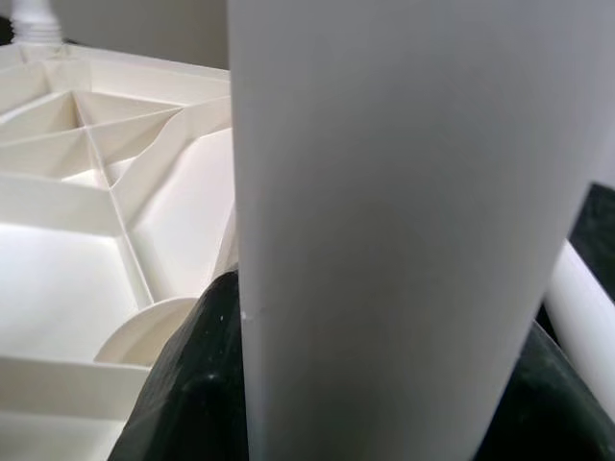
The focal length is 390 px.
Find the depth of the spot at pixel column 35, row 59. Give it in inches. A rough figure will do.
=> around 17 inches
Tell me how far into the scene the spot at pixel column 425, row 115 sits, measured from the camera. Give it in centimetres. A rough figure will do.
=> around 5 centimetres
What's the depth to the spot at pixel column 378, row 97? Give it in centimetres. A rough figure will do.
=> around 5 centimetres
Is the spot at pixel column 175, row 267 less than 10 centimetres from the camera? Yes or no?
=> no
